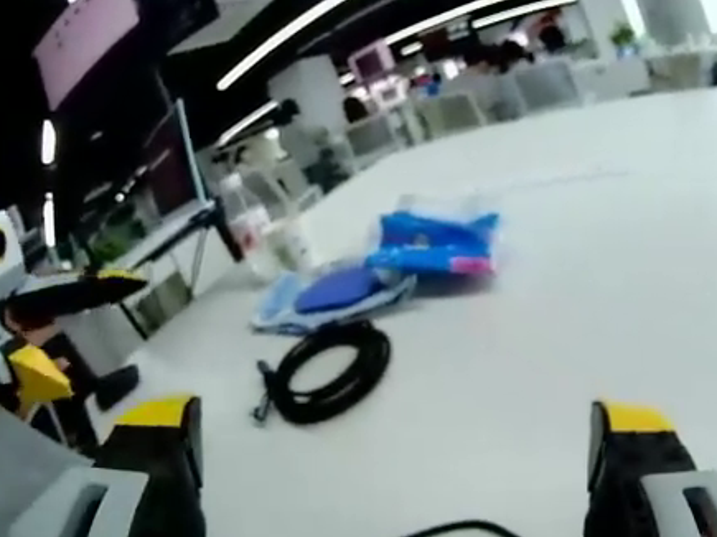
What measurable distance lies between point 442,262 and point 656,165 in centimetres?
34.5

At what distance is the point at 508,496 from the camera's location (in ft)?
0.442

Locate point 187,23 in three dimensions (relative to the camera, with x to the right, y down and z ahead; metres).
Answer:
(-0.387, -0.515, 0.549)

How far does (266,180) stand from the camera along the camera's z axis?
2.100 meters

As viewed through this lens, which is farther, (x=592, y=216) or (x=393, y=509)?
(x=592, y=216)

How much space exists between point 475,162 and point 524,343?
1.774 feet

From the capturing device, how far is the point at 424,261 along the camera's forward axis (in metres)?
0.323

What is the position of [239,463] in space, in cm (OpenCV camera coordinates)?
(-9.5, 15.2, 23.0)

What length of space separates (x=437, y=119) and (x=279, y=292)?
234.6 cm

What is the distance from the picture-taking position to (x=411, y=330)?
29.5 cm

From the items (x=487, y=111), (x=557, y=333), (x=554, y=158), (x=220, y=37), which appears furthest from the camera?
(x=220, y=37)

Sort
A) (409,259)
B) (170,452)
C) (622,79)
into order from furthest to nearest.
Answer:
(622,79), (409,259), (170,452)

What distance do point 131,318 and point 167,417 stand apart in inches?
68.74

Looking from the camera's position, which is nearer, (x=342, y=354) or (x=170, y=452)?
(x=170, y=452)

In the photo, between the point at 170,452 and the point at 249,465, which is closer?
the point at 170,452

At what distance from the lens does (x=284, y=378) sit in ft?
0.950

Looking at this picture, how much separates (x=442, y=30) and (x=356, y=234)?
10.680ft

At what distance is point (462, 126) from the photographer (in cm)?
226.5

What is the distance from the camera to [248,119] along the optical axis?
5.043 meters

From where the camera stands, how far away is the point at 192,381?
373mm

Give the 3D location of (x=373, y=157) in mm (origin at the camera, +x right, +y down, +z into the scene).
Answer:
(119, -957, 2903)

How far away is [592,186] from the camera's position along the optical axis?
0.360m

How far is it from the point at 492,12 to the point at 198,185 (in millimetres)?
5994
